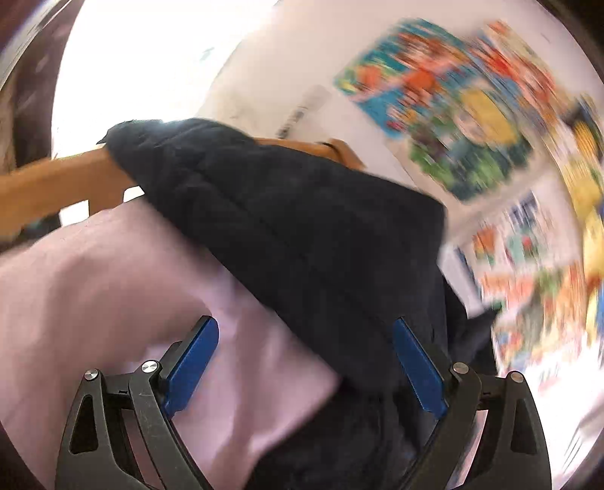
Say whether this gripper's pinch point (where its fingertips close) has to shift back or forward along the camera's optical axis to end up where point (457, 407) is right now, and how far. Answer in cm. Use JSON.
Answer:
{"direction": "back", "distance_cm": 8.5}

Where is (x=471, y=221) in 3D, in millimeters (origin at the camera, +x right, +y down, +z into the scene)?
(404, -79, 456)

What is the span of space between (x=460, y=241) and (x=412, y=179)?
194mm

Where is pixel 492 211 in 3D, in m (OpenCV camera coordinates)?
(0.449, -0.102, 0.419)

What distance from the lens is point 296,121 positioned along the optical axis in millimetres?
590

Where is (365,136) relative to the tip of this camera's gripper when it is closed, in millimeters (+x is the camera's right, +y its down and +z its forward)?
(151, -327, 381)

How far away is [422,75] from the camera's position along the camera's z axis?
1.236ft

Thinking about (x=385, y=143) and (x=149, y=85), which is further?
(x=149, y=85)

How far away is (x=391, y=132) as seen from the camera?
0.478m

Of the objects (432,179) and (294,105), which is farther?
(294,105)

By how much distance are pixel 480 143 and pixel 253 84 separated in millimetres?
684

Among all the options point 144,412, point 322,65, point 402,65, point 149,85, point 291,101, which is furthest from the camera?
point 149,85

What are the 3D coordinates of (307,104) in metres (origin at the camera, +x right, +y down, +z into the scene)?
(0.007, -0.414, 0.553)

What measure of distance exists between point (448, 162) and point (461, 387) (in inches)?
21.33

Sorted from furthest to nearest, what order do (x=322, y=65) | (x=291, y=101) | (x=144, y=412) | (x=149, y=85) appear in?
(x=149, y=85) > (x=291, y=101) > (x=322, y=65) > (x=144, y=412)

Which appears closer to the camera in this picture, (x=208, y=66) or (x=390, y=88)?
(x=390, y=88)

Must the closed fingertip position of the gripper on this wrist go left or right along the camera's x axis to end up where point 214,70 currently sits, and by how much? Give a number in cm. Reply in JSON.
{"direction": "left", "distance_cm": 35.7}

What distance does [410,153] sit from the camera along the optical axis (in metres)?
0.476

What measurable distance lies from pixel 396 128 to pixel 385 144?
5.1 centimetres

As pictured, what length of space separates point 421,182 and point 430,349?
1.686 feet

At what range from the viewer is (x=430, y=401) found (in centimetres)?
6.2

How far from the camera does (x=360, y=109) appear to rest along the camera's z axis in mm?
491

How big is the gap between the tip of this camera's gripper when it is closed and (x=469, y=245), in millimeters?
538

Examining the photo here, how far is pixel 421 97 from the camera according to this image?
40.4cm

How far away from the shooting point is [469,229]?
0.465 m

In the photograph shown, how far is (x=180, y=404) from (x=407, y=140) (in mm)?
593

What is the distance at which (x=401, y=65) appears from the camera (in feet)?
1.279
